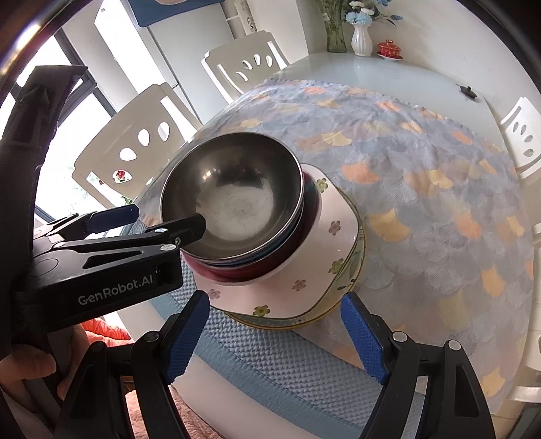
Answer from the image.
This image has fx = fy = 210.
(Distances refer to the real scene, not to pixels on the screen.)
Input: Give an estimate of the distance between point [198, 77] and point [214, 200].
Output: 39.2 inches.
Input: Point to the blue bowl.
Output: [282, 244]
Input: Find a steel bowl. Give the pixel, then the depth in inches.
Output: [233, 203], 7.6 inches
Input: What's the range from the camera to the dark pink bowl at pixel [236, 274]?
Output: 6.0 inches.
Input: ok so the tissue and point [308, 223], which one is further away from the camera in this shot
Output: I can't tell, because I don't see any tissue.
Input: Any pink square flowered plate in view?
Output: Yes.
